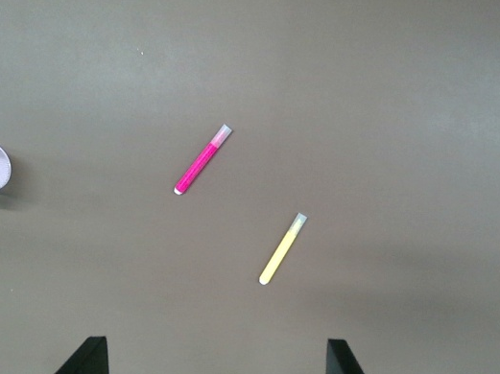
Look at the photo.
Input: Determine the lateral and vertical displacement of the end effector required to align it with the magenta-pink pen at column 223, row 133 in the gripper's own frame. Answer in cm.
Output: left by 2.1 centimeters and up by 13.3 centimeters
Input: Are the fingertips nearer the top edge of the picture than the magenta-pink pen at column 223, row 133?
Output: no
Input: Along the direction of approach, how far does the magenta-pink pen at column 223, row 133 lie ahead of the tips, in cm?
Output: approx. 42.8 centimeters
